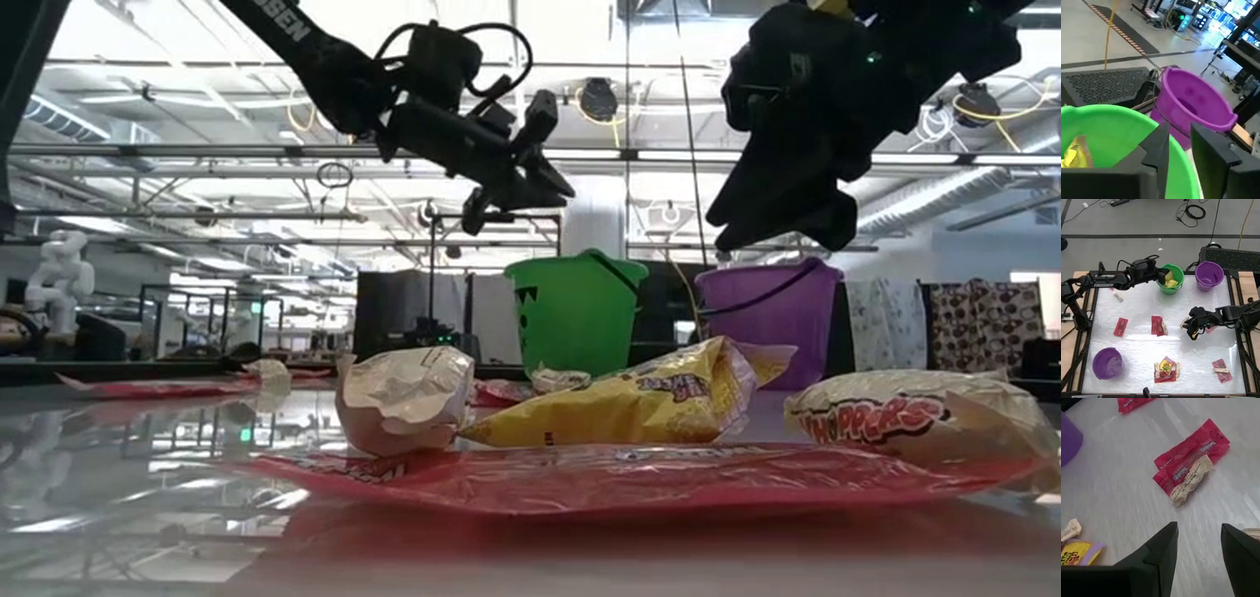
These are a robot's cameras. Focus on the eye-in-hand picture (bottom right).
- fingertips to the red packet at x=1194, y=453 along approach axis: 171 millimetres.
